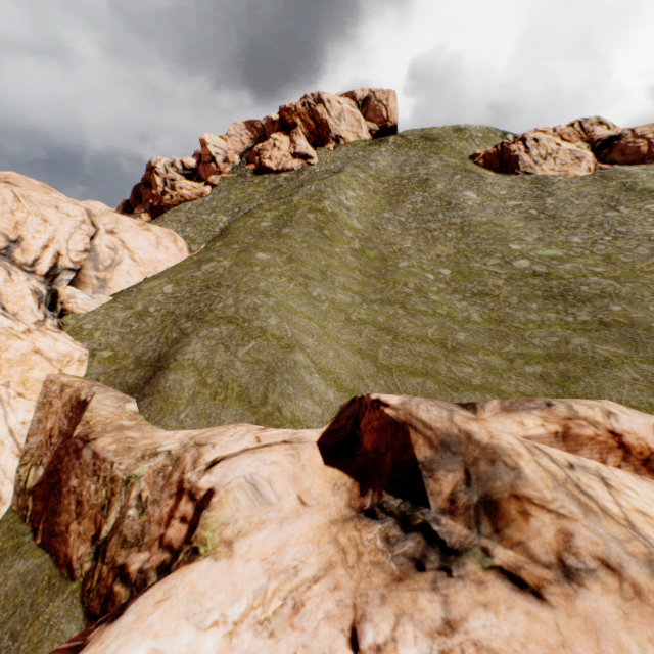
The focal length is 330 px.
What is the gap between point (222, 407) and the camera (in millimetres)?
13562

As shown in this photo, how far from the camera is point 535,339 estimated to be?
58.5 ft

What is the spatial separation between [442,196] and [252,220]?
23099 millimetres

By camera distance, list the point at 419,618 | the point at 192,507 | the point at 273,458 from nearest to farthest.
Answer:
the point at 419,618 → the point at 192,507 → the point at 273,458

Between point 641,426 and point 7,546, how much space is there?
2055 cm

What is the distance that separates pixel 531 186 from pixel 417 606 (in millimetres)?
47268

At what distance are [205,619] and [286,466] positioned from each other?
4.20 m

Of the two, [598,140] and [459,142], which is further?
[459,142]

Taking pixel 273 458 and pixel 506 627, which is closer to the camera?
pixel 506 627

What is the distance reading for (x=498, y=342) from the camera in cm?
1817

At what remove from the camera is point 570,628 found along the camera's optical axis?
222 inches

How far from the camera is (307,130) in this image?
66.6 metres

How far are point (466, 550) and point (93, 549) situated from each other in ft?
33.8

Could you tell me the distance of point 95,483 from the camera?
10430 mm

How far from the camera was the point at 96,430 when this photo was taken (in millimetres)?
11703

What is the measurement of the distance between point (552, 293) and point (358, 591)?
70.5ft

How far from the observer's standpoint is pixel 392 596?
6.55 metres

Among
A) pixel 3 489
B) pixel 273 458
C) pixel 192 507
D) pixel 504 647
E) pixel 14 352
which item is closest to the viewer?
pixel 504 647

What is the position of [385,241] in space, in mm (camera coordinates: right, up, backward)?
(5677, 8244, -31594)

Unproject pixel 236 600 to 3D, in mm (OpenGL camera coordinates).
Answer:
(-1883, -5692, -6809)

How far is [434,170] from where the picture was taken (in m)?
50.5

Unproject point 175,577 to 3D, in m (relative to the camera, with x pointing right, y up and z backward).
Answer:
(-3.41, -5.64, -7.35)

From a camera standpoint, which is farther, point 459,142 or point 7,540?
point 459,142
